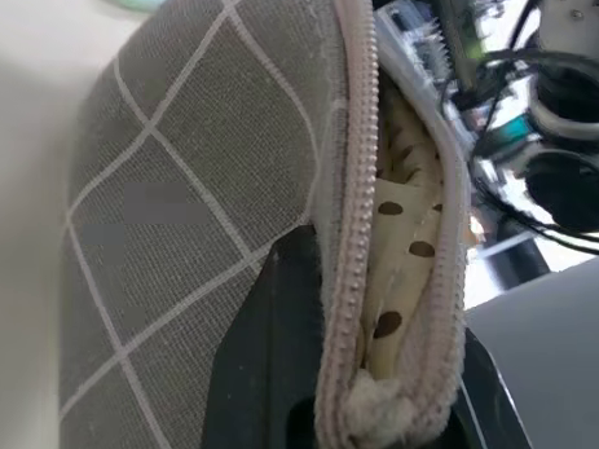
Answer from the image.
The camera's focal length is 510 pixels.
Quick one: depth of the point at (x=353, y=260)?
It's 65 mm away.
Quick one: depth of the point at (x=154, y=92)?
It's 131 mm away.
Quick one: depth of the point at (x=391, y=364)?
It's 64 mm away.
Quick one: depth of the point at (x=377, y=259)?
It's 71 mm away.
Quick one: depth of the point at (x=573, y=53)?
It's 265 mm away.
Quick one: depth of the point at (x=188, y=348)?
It's 97 mm away.
